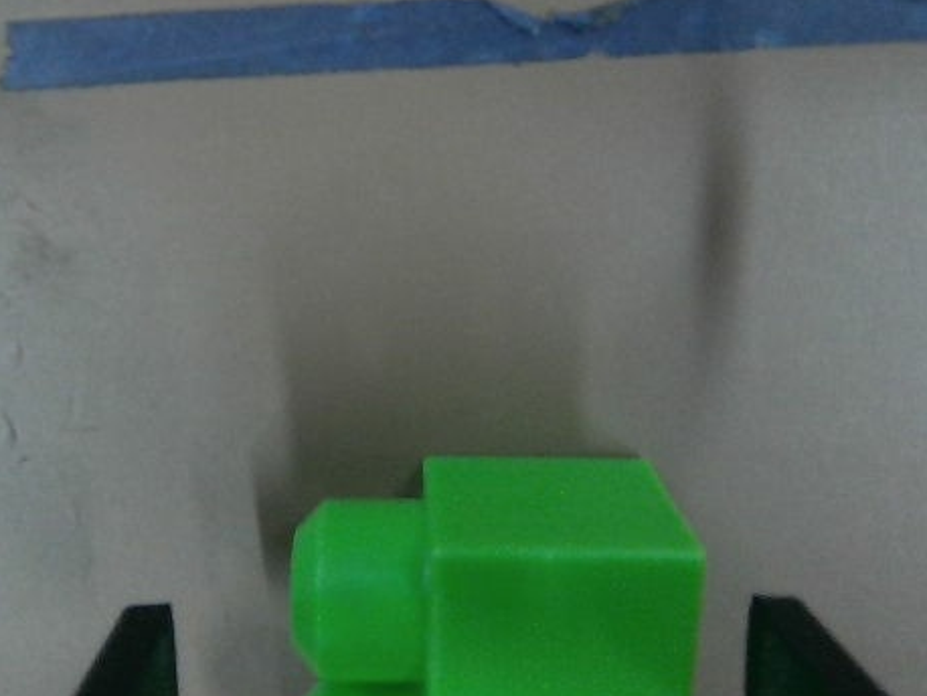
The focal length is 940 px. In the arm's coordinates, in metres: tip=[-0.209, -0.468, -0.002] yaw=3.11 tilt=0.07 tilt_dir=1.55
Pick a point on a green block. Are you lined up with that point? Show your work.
Green block: at (496, 622)
Going straight down, the gripper lands at: (455, 622)
Gap right in the image ≈ 0.003 m
Gap up in the image ≈ 0.018 m
Image right, in the arm's axes = (cos(yaw), sin(yaw)) = (cos(3.11), sin(3.11)) = (-1.000, 0.032)
Image up, in the arm's axes = (-sin(yaw), cos(yaw)) = (-0.032, -1.000)
Move = gap right × image right + gap up × image up = 0.003 × (-1.000, 0.032) + 0.018 × (-0.032, -1.000) = (-0.004, -0.018) m
Goal = tip + move = (-0.209, -0.468) + (-0.004, -0.018) = (-0.213, -0.486) m
Distance to move = √((-0.004)² + (-0.018)²) = 0.018 m
Lined up (within 0.02 m)? 0.018 < 0.02, so yes
